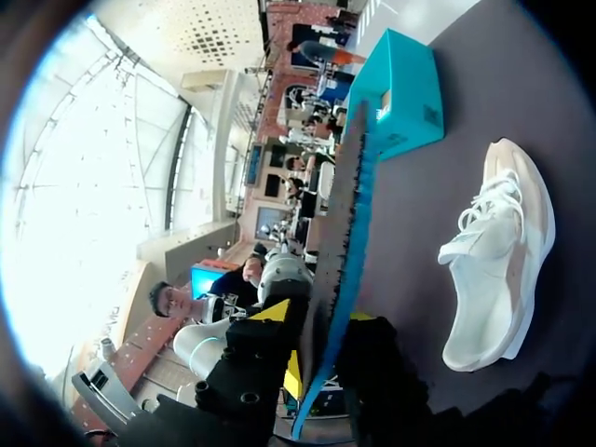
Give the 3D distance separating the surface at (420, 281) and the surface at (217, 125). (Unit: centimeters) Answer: 779.9 cm.
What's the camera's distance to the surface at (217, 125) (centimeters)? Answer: 594.5 cm.
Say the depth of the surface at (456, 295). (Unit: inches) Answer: 10.1 in.
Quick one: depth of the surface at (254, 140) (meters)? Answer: 6.620 m.
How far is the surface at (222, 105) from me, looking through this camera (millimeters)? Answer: 5493 mm.
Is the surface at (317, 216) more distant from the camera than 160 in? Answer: No.
